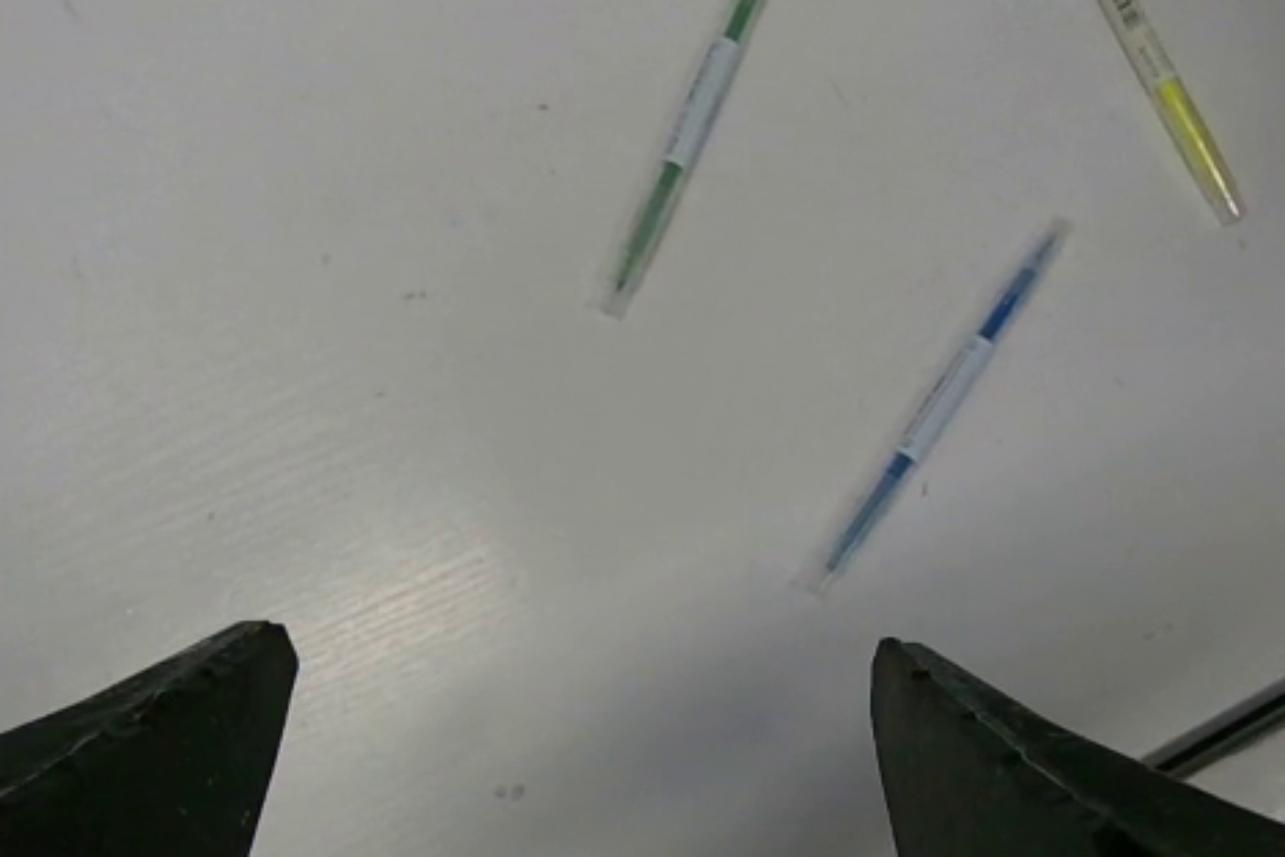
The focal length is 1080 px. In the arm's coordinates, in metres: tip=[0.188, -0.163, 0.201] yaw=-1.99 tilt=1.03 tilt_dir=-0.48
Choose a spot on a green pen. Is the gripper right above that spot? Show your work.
Green pen: pixel (646, 234)
Where the gripper would land: (541, 677)
Offset right in the picture ≈ 0.032 m
Offset up in the picture ≈ 0.144 m
Picture right, in the arm's axes = (cos(yaw), sin(yaw)) = (cos(-1.99), sin(-1.99)) = (-0.407, -0.913)
Picture up, in the arm's axes = (-sin(yaw), cos(yaw)) = (0.913, -0.407)
Move = offset right × picture right + offset up × picture up = 0.032 × (-0.407, -0.913) + 0.144 × (0.913, -0.407) = (0.118, -0.088) m
Goal = tip + move = (0.188, -0.163) + (0.118, -0.088) = (0.306, -0.251) m
Length of the move = √(0.118² + (-0.088)²) = 0.147 m
Lined up (within 0.02 m)? 0.147 ≥ 0.02, so no
